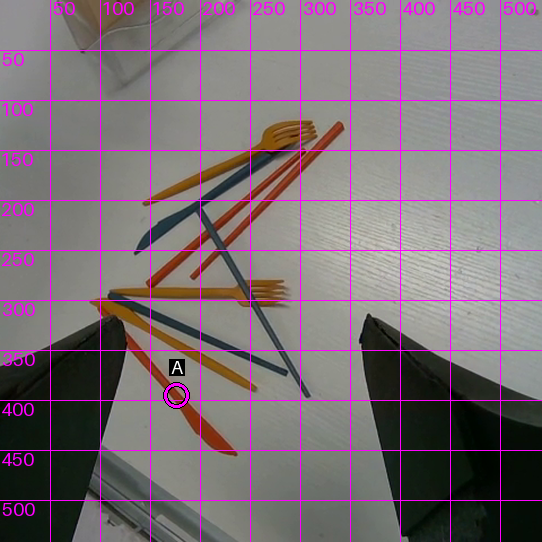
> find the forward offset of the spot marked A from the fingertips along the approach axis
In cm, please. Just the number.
8.1
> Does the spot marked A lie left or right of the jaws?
left
